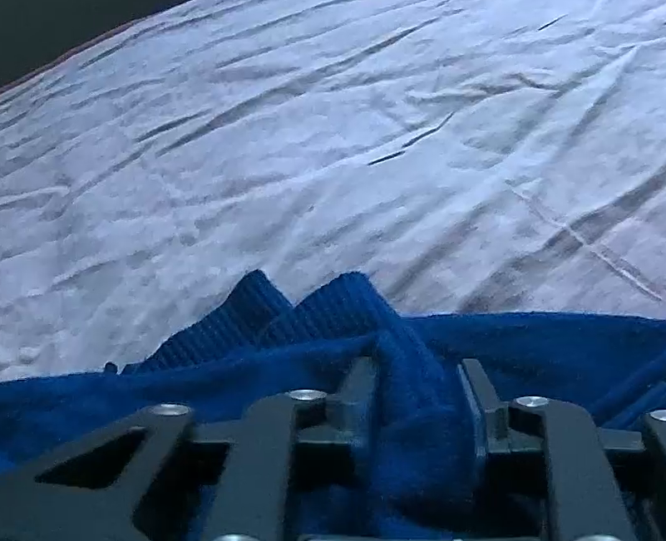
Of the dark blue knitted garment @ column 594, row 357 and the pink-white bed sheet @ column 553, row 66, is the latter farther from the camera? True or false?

true

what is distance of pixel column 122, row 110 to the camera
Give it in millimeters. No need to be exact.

368 mm

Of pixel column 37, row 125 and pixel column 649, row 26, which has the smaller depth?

pixel column 649, row 26

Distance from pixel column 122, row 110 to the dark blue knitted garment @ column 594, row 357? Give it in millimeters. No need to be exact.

319 mm

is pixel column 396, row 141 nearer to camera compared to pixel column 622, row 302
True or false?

false

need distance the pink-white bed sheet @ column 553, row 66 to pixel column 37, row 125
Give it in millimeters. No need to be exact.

340 mm

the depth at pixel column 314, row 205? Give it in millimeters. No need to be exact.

256 mm

